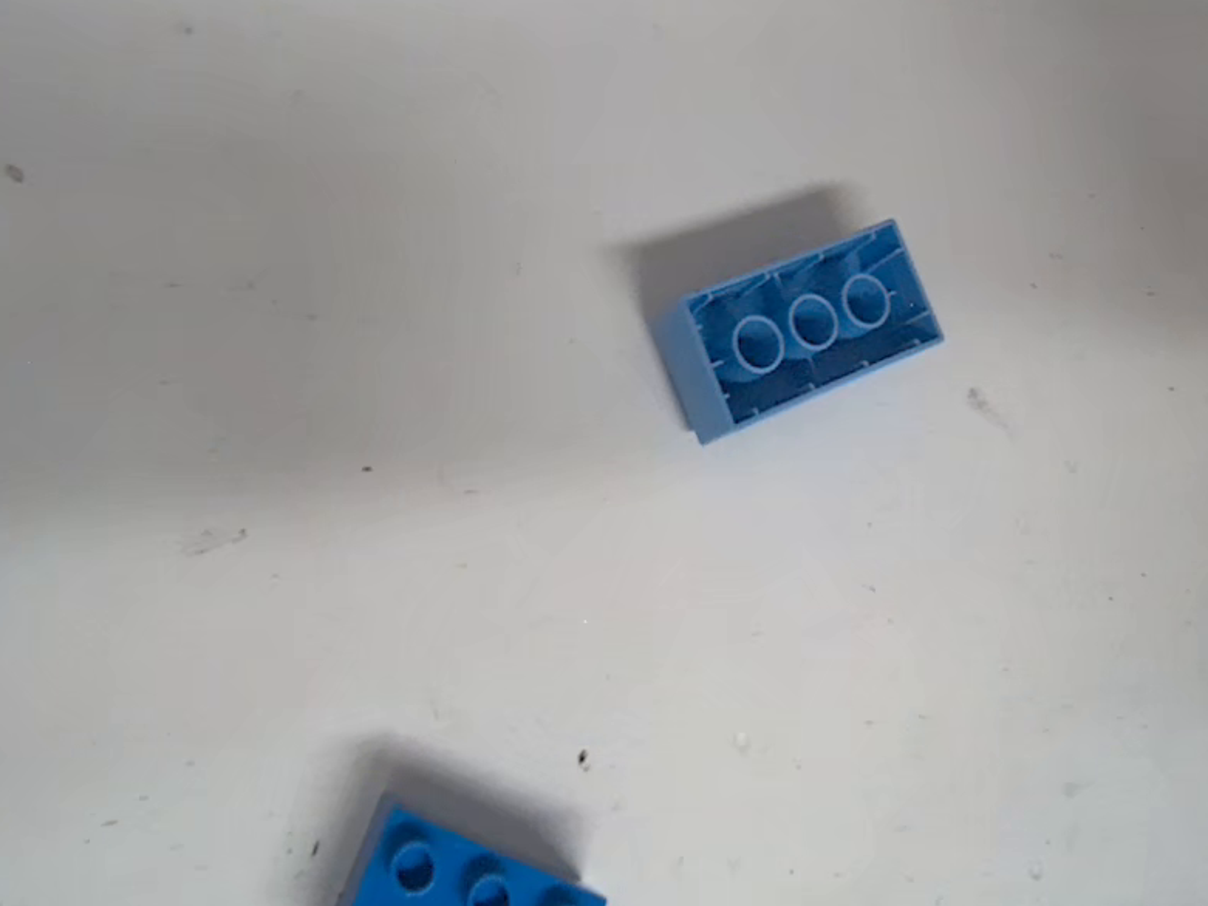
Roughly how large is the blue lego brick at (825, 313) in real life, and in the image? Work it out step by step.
Real span ≈ 6.8 cm
Edges: (671, 381), (916, 274)
Span in pixels = √((916 − 671)² + (381 − 274)²) = 267 px
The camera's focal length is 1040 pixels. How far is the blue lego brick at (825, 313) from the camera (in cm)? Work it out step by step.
Distance from the camera = focal length × real span ÷ span in pixels = 1040 × 6.8 ÷ 267 = 26.5 cm
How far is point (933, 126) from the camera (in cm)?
29.7
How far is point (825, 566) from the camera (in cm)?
25.7
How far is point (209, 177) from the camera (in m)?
0.234
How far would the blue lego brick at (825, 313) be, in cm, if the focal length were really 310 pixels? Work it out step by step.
Distance from the camera = focal length × real span ÷ span in pixels = 310 × 6.8 ÷ 267 = 7.9 cm
